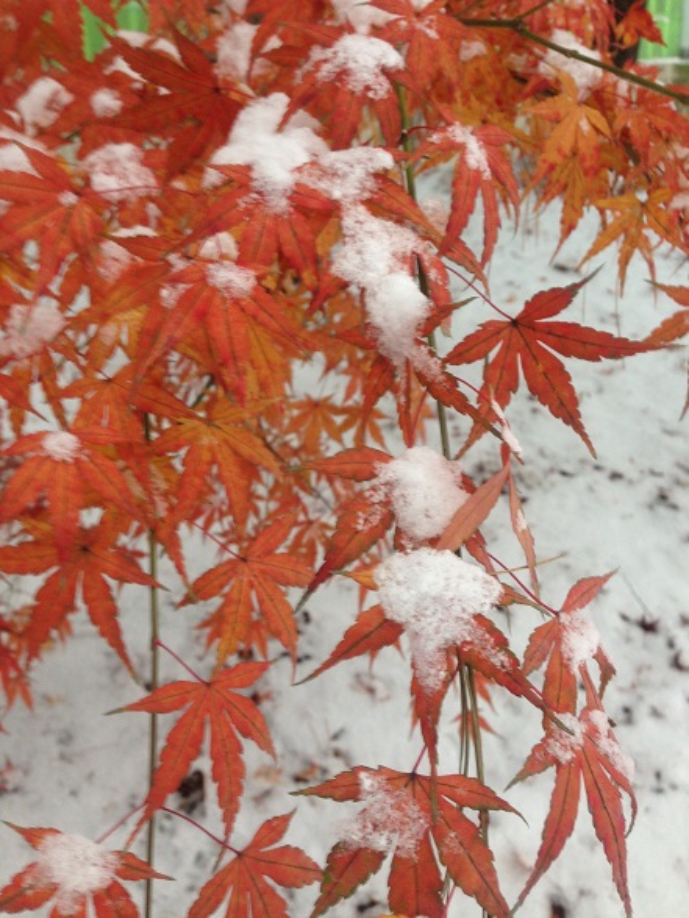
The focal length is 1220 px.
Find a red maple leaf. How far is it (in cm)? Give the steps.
Pixel: (539, 355)
Edges: (449, 362), (656, 345)
Size in pixels = √((656 − 449)² + (362 − 345)²) = 208 px
Actual size ≈ 5.8 cm
Depth = focal length × actual size ÷ size in pixels = 1220 × 5.8 ÷ 208 = 34.0 cm
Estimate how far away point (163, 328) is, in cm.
32.2
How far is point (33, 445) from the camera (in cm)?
33.4
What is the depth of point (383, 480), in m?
0.308
